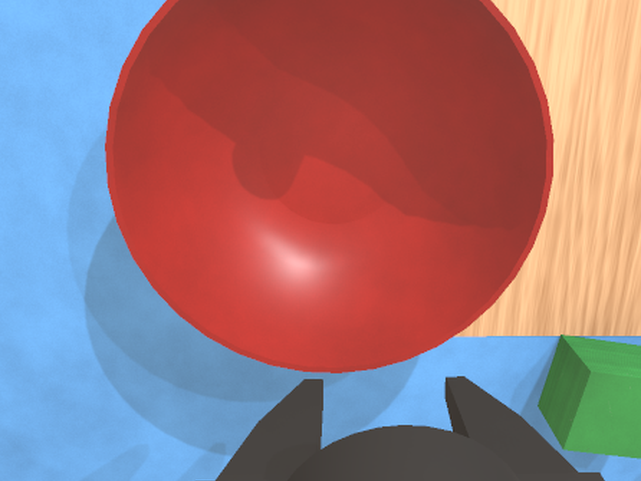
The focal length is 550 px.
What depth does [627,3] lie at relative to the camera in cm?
26.0

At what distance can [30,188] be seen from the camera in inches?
11.72

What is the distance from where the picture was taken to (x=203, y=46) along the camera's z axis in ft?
0.786

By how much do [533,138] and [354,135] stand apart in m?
0.091

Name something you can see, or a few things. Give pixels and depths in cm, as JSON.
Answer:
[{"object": "block", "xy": [615, 398], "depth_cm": 29.0}, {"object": "bowl", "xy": [329, 152], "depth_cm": 28.4}]

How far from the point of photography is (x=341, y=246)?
298 mm

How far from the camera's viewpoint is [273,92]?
27.3cm

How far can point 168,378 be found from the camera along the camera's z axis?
0.335 metres

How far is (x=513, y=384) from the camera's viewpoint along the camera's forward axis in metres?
0.335

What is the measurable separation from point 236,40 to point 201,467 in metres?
0.260

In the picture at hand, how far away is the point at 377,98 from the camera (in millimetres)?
274

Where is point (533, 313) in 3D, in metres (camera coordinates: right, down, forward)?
(0.127, 0.043, 0.318)

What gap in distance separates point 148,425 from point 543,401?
0.798ft

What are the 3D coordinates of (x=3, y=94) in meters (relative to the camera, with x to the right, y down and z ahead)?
(-0.155, -0.072, 0.282)
